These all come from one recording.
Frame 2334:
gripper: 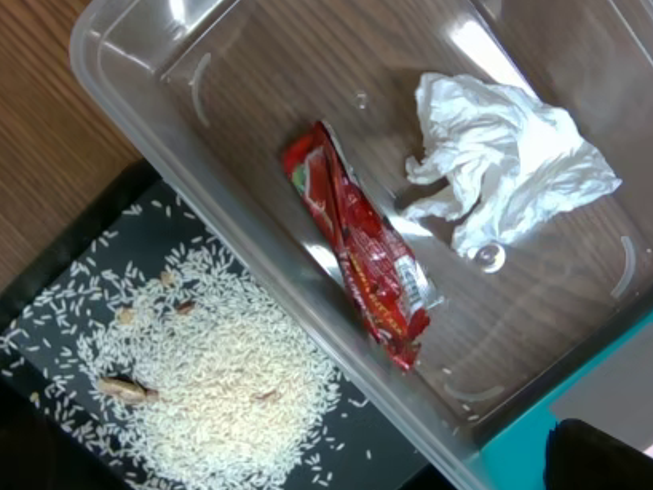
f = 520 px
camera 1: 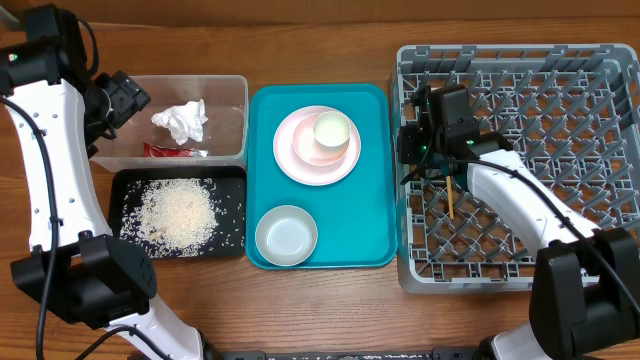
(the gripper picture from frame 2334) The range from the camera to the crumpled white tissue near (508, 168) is 0.25m.
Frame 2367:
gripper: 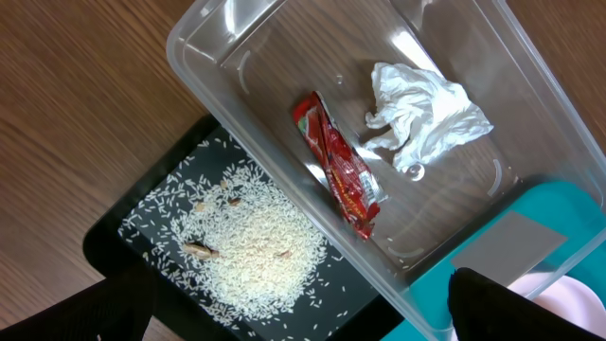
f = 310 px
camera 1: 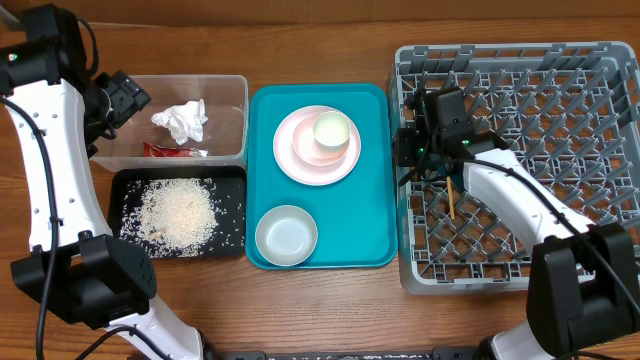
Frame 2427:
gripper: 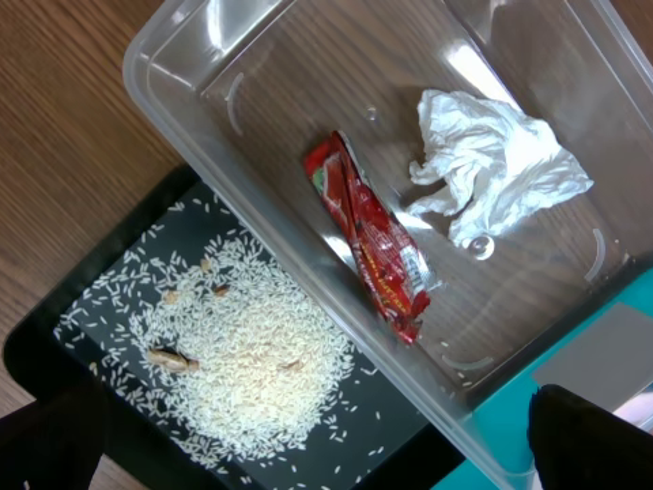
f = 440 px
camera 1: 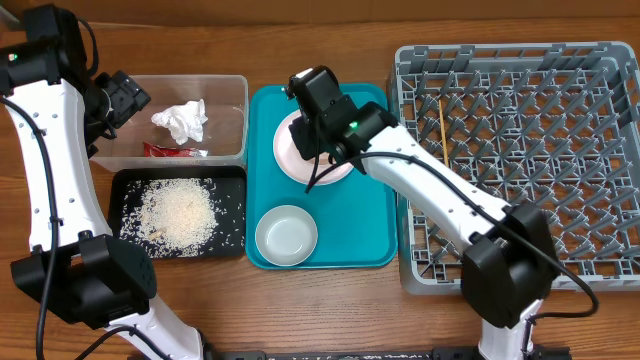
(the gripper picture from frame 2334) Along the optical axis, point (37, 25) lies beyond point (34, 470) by 0.18m.
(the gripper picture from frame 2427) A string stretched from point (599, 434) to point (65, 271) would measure 0.32m.
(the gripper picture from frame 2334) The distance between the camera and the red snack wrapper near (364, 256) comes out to 0.28m.
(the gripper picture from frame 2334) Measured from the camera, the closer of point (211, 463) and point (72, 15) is point (72, 15).
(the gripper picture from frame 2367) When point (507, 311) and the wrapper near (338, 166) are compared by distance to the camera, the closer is point (507, 311).
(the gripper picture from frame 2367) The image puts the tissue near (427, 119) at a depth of 0.25m.
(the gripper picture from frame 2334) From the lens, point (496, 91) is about 0.26m away.
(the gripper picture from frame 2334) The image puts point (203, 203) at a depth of 0.20m.
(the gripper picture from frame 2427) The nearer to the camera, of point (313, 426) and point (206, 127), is point (206, 127).
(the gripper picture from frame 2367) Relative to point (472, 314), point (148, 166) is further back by 0.21m.
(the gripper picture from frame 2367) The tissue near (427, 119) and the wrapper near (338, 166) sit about 0.08m from each other.
